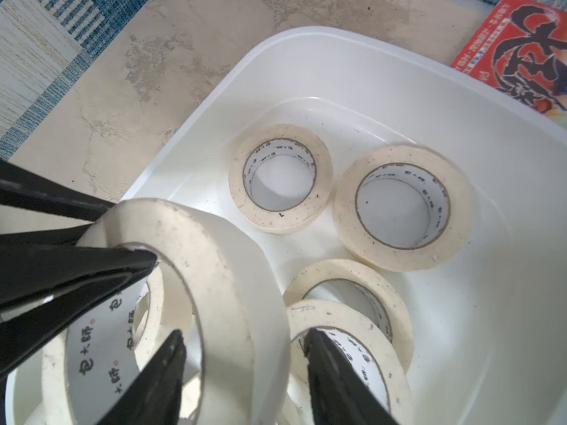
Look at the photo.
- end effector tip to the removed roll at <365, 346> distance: 126 mm
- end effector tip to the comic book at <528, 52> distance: 405 mm
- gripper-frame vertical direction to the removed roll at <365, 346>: down
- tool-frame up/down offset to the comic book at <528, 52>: up: 116 mm
